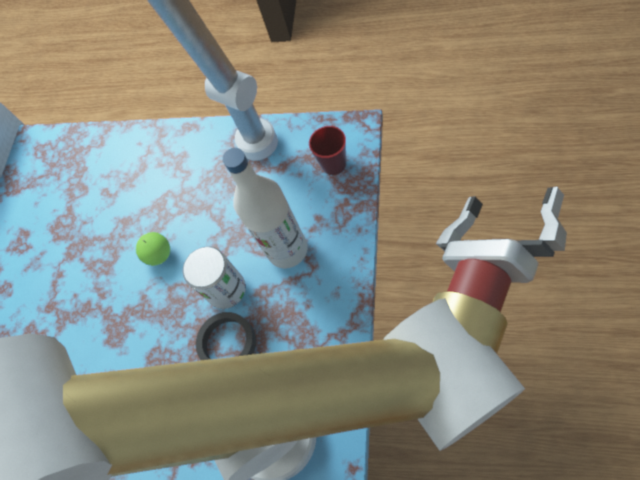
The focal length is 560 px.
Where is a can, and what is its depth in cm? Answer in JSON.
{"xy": [214, 277], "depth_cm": 87.2}
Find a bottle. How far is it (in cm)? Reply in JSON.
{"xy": [265, 212], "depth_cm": 80.4}
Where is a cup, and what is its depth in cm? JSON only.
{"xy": [328, 146], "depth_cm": 103.6}
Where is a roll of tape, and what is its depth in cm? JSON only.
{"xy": [218, 321], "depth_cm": 94.2}
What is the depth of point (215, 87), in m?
0.911
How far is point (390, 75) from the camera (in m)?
2.056
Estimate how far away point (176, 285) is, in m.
1.003
